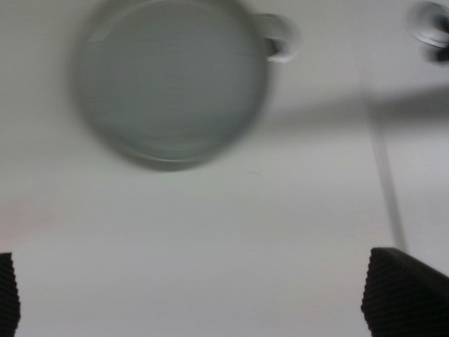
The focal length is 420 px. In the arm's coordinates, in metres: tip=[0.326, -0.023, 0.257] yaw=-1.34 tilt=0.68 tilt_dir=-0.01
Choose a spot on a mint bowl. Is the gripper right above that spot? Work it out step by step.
Mint bowl: at (170, 80)
Where the gripper would land: (127, 298)
Error right in the image ≈ 0.034 m
Error up in the image ≈ 0.202 m
Image right, in the arm's axes = (cos(yaw), sin(yaw)) = (cos(-1.34), sin(-1.34)) = (0.229, -0.973)
Image up, in the arm's axes = (-sin(yaw), cos(yaw)) = (0.973, 0.229)
Move = error right × image right + error up × image up = 0.034 × (0.229, -0.973) + 0.202 × (0.973, 0.229) = (0.204, 0.013) m
Goal = tip + move = (0.326, -0.023) + (0.204, 0.013) = (0.530, -0.010) m
Length of the move = √(0.204² + 0.013²) = 0.204 m
Lined up (within 0.02 m)? 0.204 ≥ 0.02, so no
